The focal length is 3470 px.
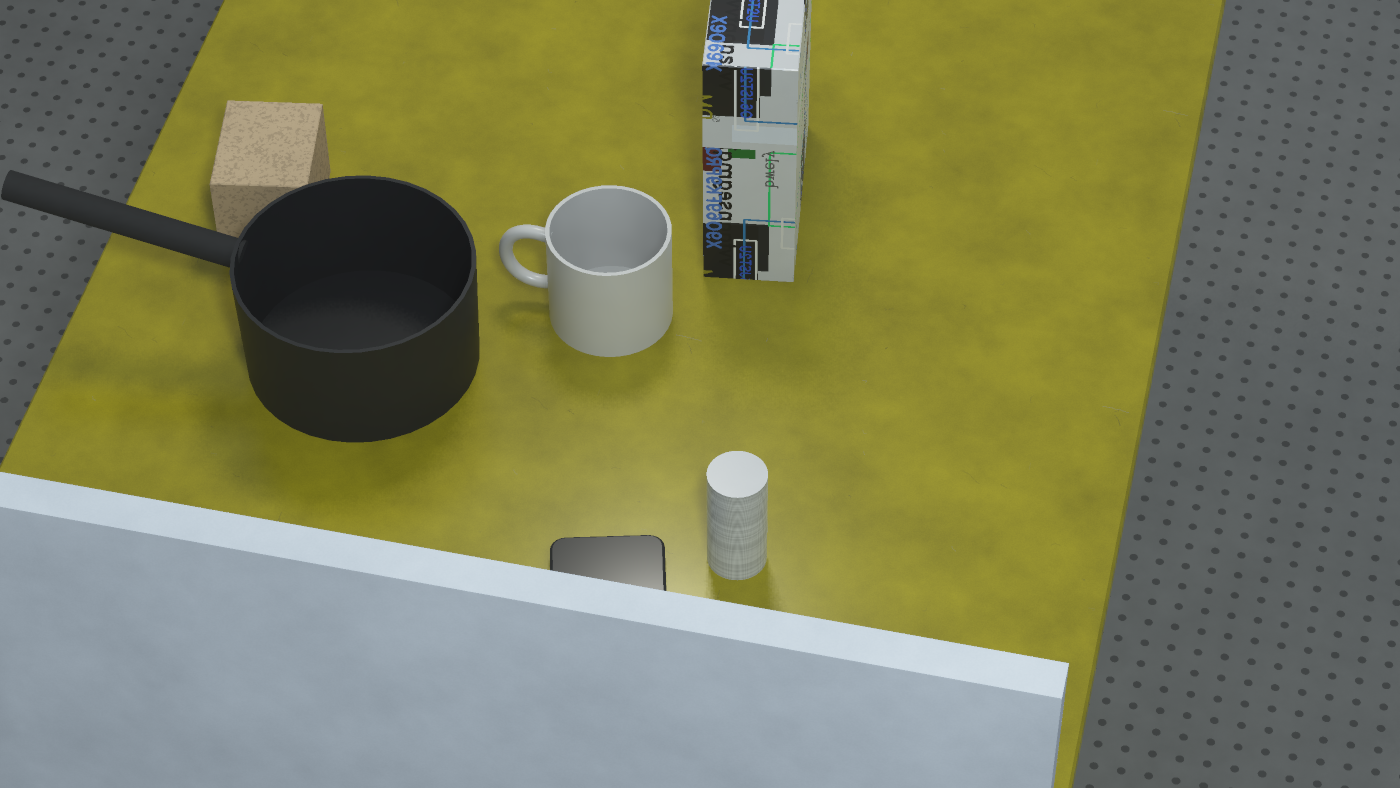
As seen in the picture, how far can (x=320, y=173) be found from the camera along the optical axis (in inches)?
99.83

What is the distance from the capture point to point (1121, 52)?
8.754 feet

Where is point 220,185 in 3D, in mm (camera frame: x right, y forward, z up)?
(-343, 2478, 149)

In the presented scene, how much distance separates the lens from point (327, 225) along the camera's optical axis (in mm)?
2473

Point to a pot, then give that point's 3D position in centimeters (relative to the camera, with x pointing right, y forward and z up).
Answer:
(329, 296), at (-26.7, 249.5, 7.0)

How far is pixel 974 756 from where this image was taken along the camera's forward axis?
1.57 m

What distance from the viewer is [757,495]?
2266 millimetres

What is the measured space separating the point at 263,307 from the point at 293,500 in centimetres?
17.1

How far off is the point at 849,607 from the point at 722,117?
0.35m

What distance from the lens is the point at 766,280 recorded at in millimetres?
2508

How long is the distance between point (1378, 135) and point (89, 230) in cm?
131.2

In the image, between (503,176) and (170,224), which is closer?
(170,224)

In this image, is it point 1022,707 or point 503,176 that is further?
point 503,176

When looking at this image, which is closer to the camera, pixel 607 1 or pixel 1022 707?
pixel 1022 707

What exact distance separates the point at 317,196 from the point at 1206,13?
28.58 inches

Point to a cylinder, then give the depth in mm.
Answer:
(737, 515), 2274 mm

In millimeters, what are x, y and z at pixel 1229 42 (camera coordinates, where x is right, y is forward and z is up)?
(557, 3645, 369)

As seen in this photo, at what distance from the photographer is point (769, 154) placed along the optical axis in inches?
94.98

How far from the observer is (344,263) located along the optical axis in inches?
98.57
